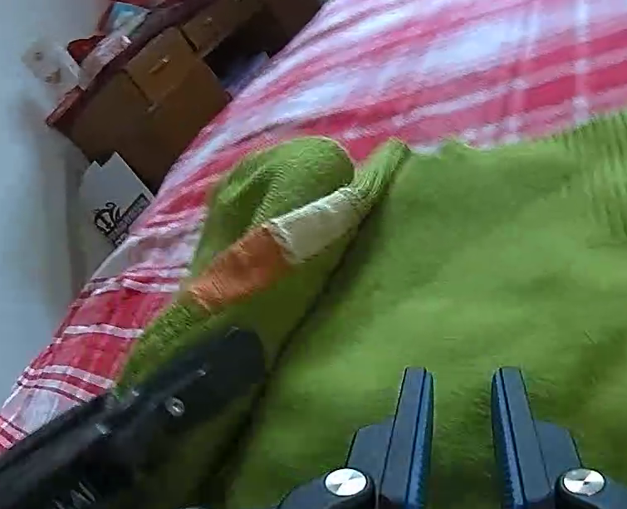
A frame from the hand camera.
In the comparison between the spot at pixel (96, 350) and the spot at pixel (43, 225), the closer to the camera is the spot at pixel (96, 350).
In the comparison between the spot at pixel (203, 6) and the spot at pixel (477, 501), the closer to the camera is the spot at pixel (477, 501).
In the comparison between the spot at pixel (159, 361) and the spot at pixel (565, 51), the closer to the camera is the spot at pixel (159, 361).
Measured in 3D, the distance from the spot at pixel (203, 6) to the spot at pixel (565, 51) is 179.6 centimetres.
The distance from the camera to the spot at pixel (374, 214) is 21.8 centimetres.
